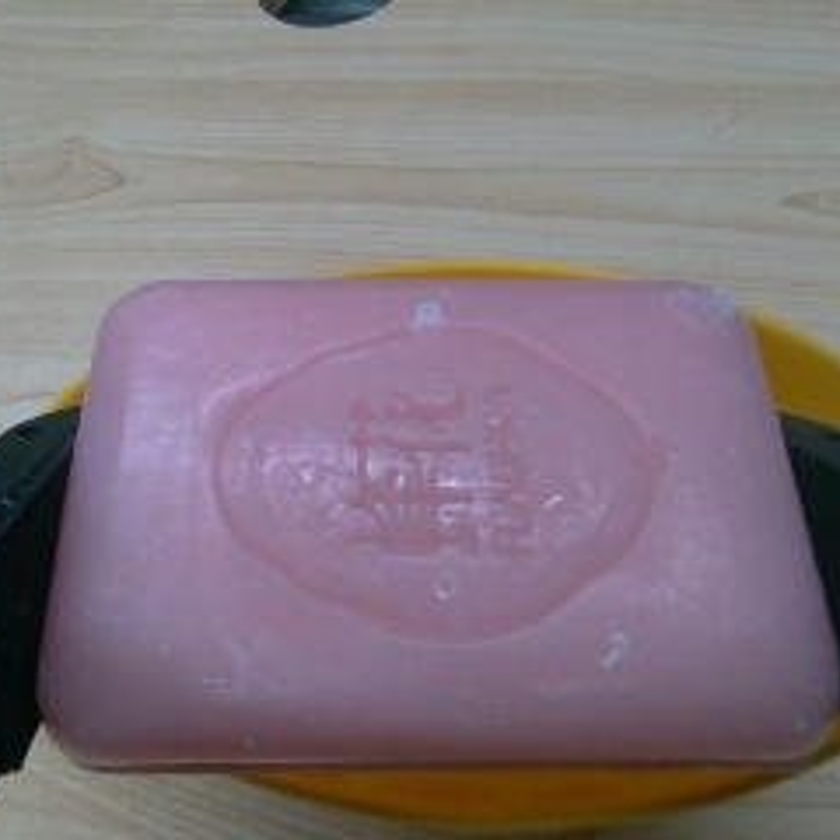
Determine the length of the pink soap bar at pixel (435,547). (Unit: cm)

7 centimetres, roughly.

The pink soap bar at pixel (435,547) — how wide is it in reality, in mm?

48 millimetres wide.

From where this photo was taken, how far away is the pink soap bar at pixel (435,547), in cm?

Around 7 centimetres.

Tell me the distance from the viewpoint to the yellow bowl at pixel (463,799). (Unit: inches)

The yellow bowl at pixel (463,799) sits about 3 inches away.

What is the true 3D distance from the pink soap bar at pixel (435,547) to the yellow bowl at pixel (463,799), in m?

Estimated: 0.04 metres.

